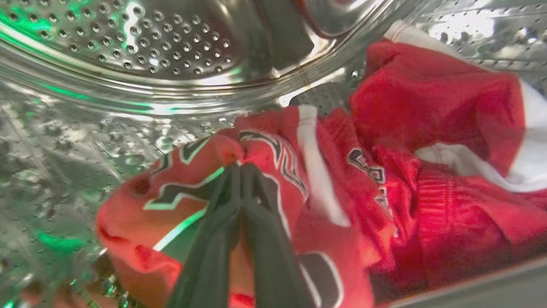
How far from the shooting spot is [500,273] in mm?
140

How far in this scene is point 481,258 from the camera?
0.154 meters

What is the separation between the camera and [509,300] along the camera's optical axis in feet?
0.427

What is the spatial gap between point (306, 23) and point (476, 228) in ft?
0.889

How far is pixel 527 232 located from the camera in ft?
0.488

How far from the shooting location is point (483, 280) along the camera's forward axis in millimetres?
141

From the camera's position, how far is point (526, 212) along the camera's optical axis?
0.151 m

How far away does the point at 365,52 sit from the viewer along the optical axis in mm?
343

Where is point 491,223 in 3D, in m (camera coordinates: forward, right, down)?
(0.160, 0.126, 0.041)

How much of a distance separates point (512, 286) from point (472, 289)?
0.018 m

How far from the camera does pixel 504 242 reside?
154 millimetres

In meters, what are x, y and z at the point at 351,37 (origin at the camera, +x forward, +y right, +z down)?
(0.348, 0.100, -0.150)

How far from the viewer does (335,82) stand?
344 millimetres

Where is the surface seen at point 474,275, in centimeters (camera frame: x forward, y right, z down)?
(14.9, 11.0, 6.6)
